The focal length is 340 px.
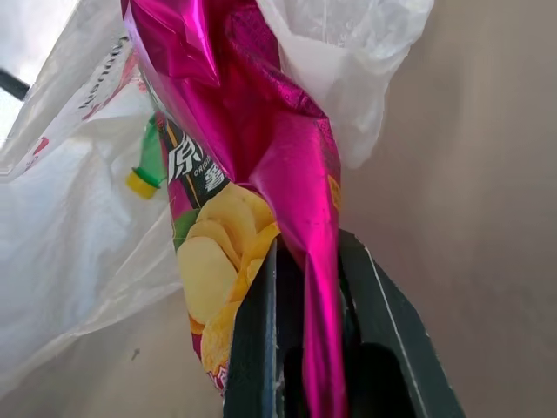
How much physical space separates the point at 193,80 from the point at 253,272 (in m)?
0.059

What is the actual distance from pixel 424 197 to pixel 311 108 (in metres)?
0.079

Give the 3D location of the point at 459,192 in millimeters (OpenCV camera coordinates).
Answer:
(72, -7, 134)

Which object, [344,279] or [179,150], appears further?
[179,150]

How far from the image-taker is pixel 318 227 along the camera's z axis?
66 mm

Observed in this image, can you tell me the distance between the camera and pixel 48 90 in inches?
9.42

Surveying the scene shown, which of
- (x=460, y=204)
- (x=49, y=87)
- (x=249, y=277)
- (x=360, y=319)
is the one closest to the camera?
(x=360, y=319)

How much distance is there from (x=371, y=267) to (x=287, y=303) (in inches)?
0.75

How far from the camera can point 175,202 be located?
0.147m

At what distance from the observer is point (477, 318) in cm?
10.8

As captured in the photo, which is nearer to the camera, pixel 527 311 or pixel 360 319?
pixel 360 319

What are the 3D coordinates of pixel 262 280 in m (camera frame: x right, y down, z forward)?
(-0.002, 0.014, 0.066)

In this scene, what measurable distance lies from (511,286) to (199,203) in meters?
0.107

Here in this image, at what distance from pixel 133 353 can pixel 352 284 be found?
0.199m

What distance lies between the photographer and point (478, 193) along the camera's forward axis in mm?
129

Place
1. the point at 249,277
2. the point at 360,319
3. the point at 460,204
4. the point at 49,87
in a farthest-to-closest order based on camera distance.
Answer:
1. the point at 49,87
2. the point at 460,204
3. the point at 249,277
4. the point at 360,319

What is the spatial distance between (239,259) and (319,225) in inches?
1.70

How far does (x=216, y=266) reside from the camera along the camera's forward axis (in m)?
0.112

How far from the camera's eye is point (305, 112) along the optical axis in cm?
8.5

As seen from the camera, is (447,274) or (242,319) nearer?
(242,319)

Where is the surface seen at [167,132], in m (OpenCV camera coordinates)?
(-0.049, -0.035, 0.157)

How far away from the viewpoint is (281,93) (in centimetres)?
8.9

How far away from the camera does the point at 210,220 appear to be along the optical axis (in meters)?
0.118
